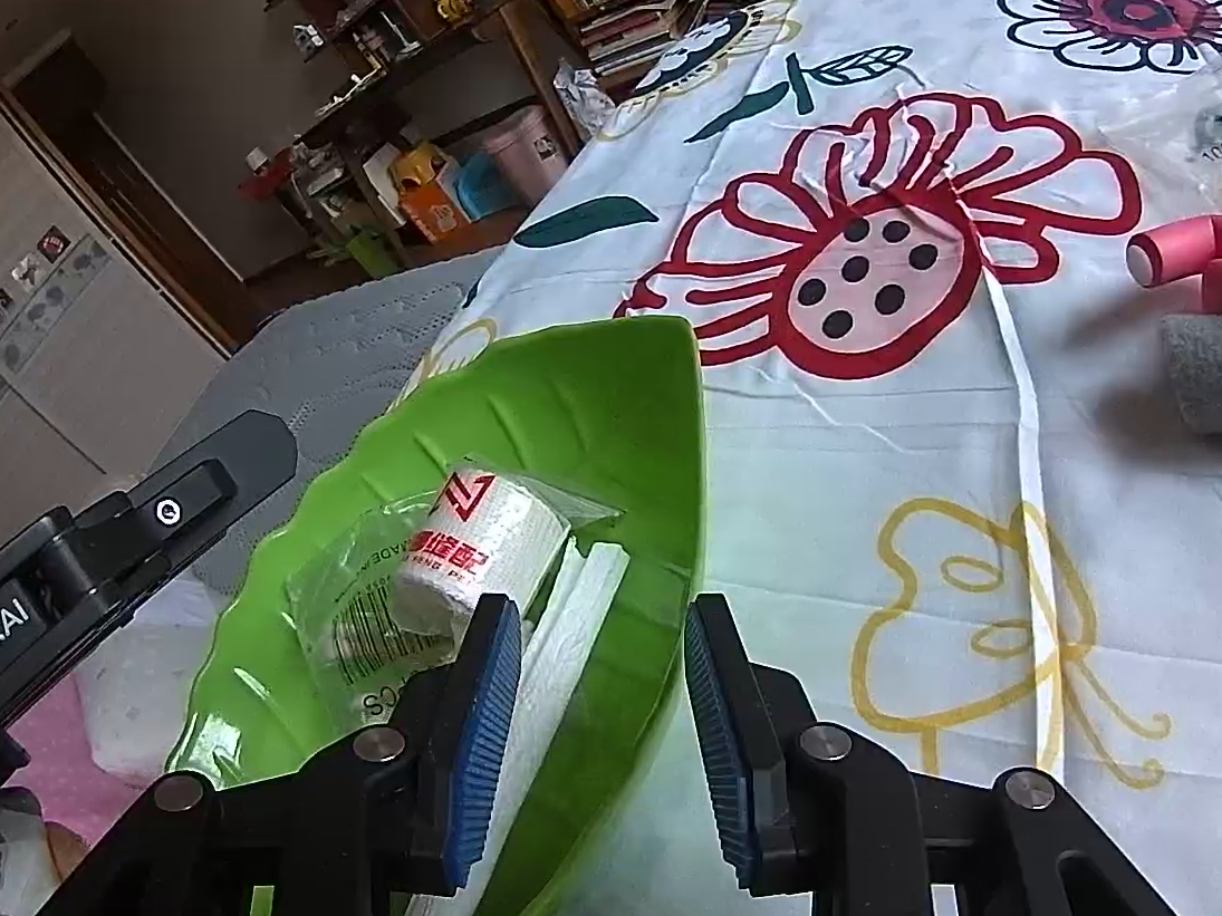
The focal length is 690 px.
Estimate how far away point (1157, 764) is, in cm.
9.1
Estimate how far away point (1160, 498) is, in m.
0.120
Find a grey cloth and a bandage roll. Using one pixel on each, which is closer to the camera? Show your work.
Grey cloth: at (326, 366), depth ≈ 137.4 cm
Bandage roll: at (488, 532), depth ≈ 17.3 cm
Comparison: 17.3 < 137.4
Closer to the camera: bandage roll
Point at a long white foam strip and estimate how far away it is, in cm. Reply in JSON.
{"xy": [561, 643], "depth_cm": 16.8}
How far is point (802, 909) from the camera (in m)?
0.114
